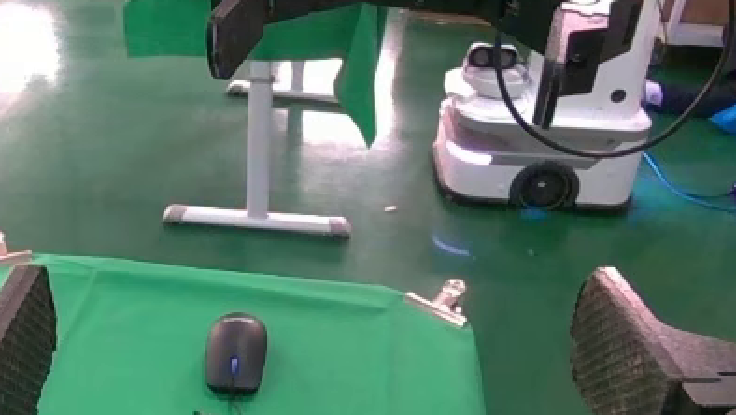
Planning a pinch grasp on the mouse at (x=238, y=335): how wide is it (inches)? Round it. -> 2 inches
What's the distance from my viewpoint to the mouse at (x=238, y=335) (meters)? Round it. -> 0.80 meters
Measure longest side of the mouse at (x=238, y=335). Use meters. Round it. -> 0.08 meters
